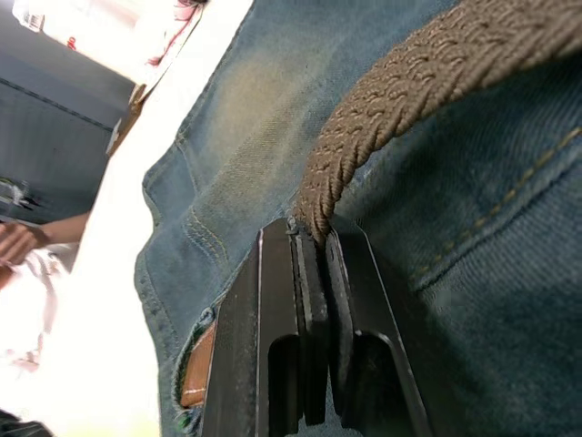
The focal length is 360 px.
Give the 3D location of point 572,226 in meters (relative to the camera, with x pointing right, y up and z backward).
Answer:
(0.053, -0.002, -0.066)

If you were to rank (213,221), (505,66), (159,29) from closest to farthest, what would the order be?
(505,66) → (213,221) → (159,29)

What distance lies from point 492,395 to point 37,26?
831mm

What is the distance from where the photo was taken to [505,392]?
0.069m

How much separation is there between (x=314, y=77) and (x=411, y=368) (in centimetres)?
15.2

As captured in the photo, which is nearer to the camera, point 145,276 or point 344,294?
point 344,294

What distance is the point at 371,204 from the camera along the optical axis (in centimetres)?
10.3

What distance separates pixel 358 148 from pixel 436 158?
0.025 m

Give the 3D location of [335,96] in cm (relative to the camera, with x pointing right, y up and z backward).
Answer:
(2.0, 5.1, -15.4)

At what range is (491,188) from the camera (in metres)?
0.077

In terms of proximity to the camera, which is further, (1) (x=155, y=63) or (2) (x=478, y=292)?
(1) (x=155, y=63)

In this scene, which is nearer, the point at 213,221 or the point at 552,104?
the point at 552,104

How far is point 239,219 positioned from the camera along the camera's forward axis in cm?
18.2

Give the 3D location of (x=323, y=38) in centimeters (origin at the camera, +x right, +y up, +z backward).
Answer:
(1.8, 9.2, -18.6)

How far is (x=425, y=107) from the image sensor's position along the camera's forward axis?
68 mm

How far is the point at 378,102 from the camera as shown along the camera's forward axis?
2.96 inches

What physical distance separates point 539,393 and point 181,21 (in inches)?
25.60

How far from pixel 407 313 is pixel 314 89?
133mm

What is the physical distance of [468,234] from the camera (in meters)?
0.078

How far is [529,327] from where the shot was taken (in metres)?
0.067

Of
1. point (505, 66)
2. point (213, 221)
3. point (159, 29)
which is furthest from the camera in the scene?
point (159, 29)

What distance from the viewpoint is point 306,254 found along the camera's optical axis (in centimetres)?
7.3
